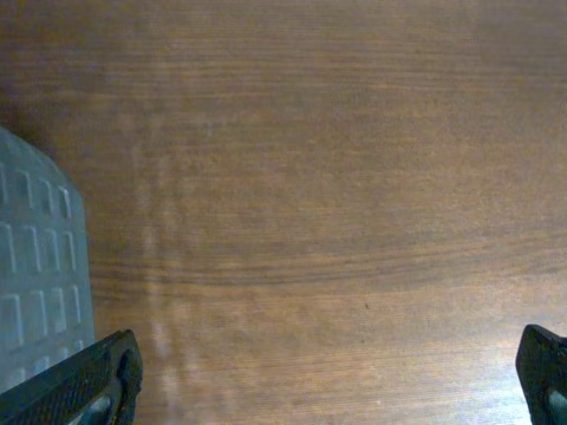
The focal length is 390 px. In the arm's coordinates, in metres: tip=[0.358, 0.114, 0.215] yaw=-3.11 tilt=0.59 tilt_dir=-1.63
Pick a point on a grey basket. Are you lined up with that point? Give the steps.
Grey basket: pixel (21, 300)
Spot straight below the gripper: (312, 289)
Gap right in the image ~ -0.165 m
Gap up in the image ~ -0.002 m
Image right, in the arm's axes = (cos(yaw), sin(yaw)) = (cos(-3.11), sin(-3.11)) = (-1.000, -0.032)
Image up, in the arm's axes = (-sin(yaw), cos(yaw)) = (0.032, -1.000)
Move = gap right * image right + gap up * image up = -0.165 * (-1.000, -0.032) + (-0.002) * (0.032, -1.000) = (0.165, 0.007) m
Goal = tip + move = (0.358, 0.114) + (0.165, 0.007) = (0.523, 0.121) m
Distance to move = sqrt(0.165**2 + 0.007**2) = 0.165 m
Lined up (within 0.02 m)? 0.165 >= 0.02, so no
